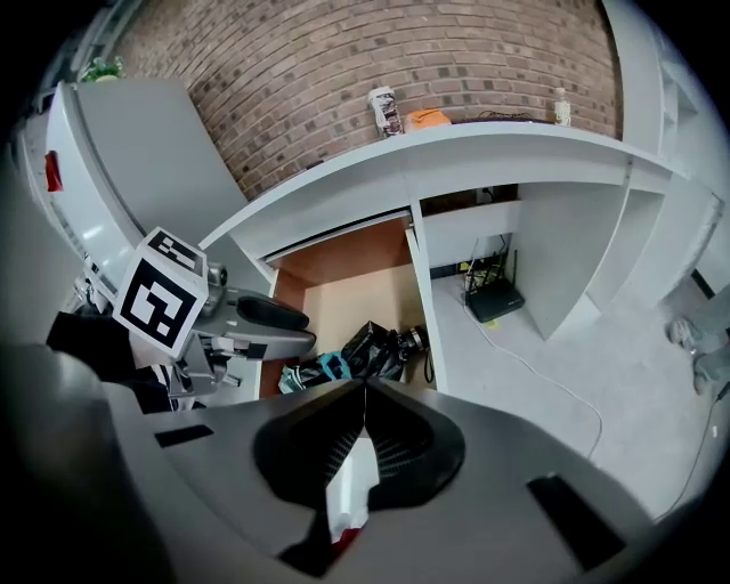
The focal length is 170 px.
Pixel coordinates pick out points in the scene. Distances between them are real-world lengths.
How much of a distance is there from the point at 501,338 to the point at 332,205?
806 mm

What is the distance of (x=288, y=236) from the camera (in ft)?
0.862

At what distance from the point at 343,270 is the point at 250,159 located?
29.38 inches

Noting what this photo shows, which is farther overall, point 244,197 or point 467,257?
point 467,257

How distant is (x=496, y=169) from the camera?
0.173 metres

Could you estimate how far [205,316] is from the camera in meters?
0.118

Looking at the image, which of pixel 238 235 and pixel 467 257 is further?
pixel 467 257

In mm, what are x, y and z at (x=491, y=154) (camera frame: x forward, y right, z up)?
(160, 165, 184)

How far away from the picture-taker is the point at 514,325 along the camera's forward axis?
0.620 meters

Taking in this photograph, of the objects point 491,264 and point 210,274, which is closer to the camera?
point 210,274

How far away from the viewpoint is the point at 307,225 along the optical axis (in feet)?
0.811

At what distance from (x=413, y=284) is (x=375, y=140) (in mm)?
608

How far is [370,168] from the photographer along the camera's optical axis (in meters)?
0.186

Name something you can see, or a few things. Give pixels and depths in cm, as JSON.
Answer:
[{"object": "umbrella", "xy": [371, 353], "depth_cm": 23.0}, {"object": "black router", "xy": [496, 300], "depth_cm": 69.4}]

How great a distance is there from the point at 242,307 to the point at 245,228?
0.158 metres

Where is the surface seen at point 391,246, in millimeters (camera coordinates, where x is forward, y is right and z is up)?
(307, 48, 86)

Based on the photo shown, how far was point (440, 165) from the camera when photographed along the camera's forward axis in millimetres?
181

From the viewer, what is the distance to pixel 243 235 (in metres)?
0.259
